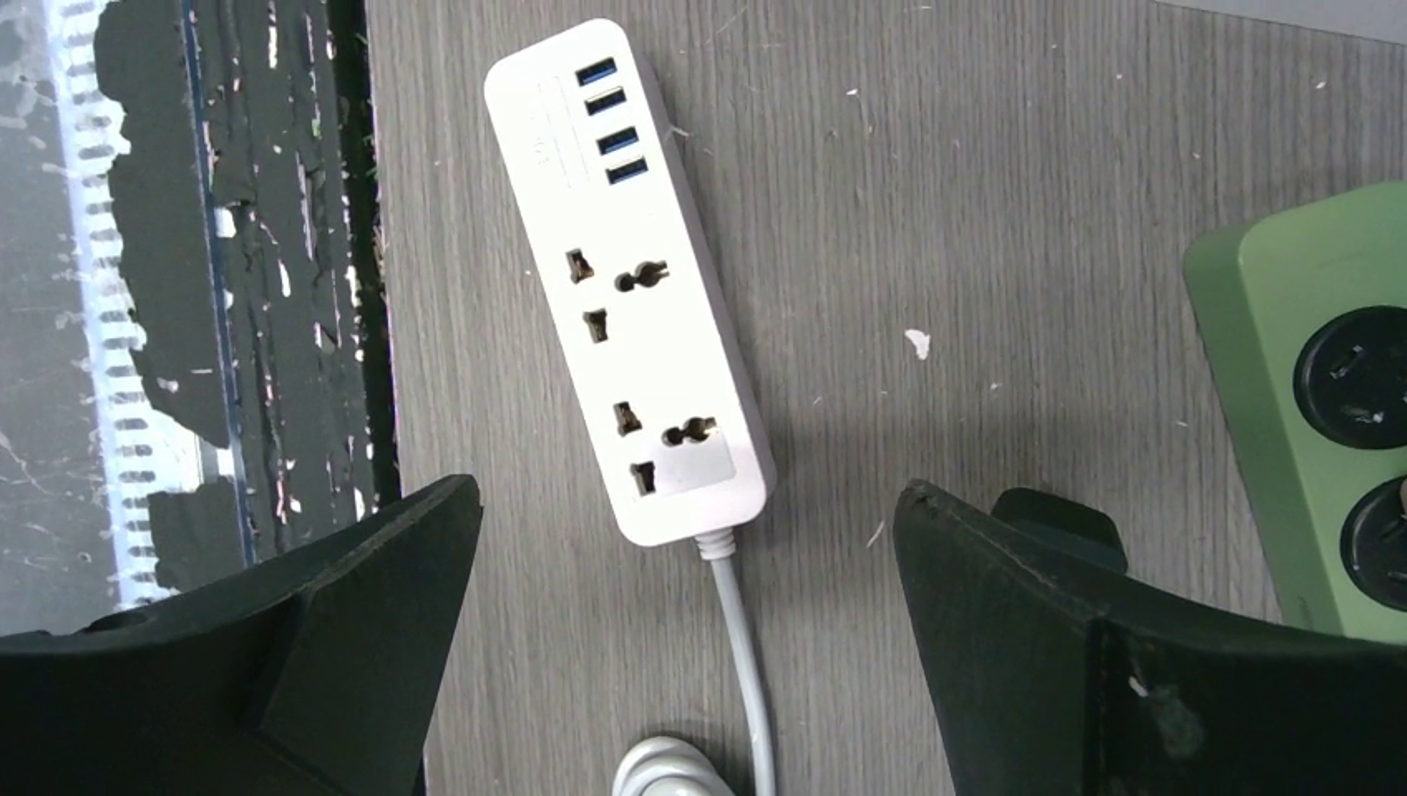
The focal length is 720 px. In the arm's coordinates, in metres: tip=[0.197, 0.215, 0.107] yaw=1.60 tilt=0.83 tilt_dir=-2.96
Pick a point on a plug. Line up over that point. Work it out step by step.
Plug: pixel (593, 165)
Spot straight below the gripper: (720, 454)
Offset right in the picture ≈ -0.039 m
Offset up in the picture ≈ 0.087 m
Picture right, in the arm's axes = (cos(yaw), sin(yaw)) = (cos(1.60), sin(1.60)) = (-0.029, 1.000)
Picture up, in the arm's axes = (-sin(yaw), cos(yaw)) = (-1.000, -0.029)
Move = offset right × picture right + offset up × picture up = -0.039 × (-0.029, 1.000) + 0.087 × (-1.000, -0.029) = (-0.086, -0.042) m
Goal = tip + move = (0.197, 0.215) + (-0.086, -0.042) = (0.111, 0.173) m
Length of the move = √((-0.086)² + (-0.042)²) = 0.096 m
Lined up already (within 0.02 m)? 0.096 ≥ 0.02, so no
